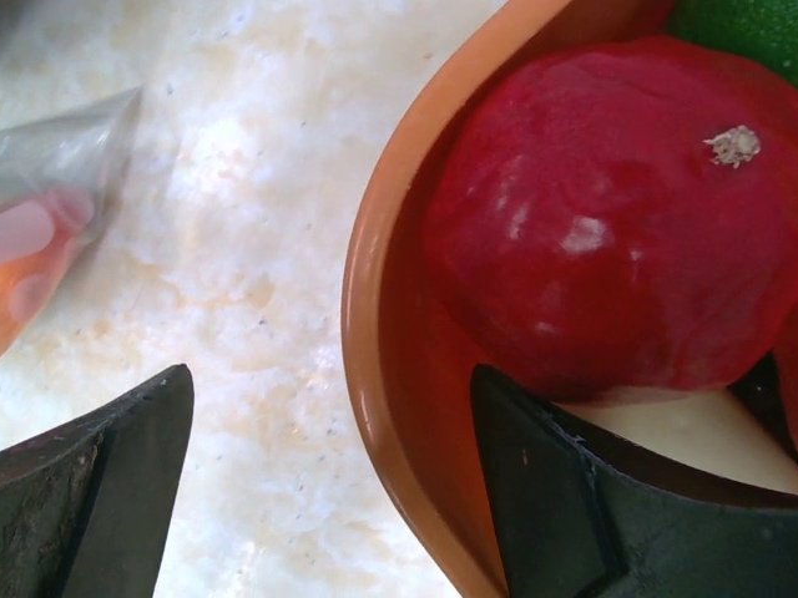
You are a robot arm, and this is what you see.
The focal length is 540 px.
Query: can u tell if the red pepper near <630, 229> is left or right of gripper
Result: Right.
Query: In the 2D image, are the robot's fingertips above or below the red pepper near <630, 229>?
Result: Below.
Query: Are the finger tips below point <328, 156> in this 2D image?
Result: Yes.
